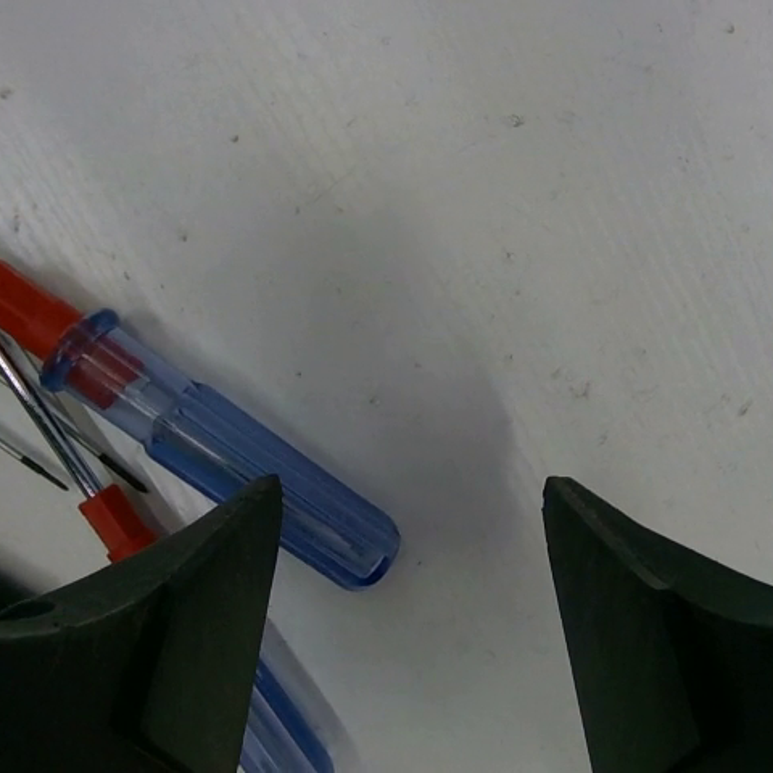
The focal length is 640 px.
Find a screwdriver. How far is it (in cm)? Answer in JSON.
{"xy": [187, 425], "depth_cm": 14.8}
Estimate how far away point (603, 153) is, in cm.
16.5
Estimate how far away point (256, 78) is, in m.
0.153
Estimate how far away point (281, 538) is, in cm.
15.6
